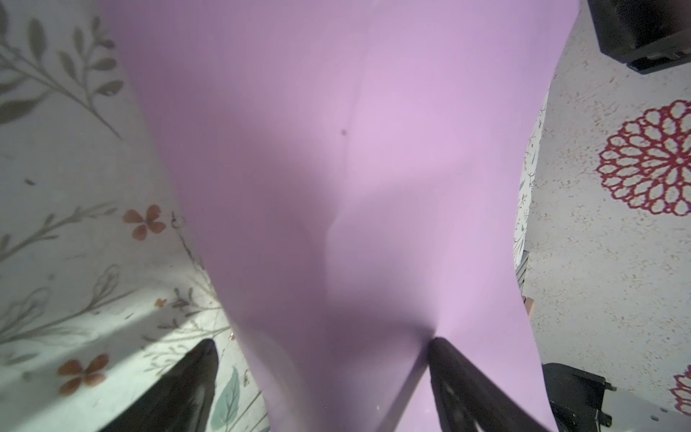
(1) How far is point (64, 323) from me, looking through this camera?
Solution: roughly 7.6 centimeters
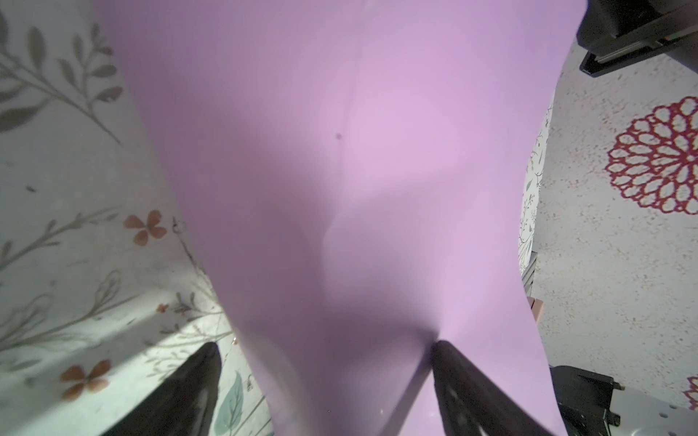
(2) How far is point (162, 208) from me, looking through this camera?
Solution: roughly 8.7 centimeters
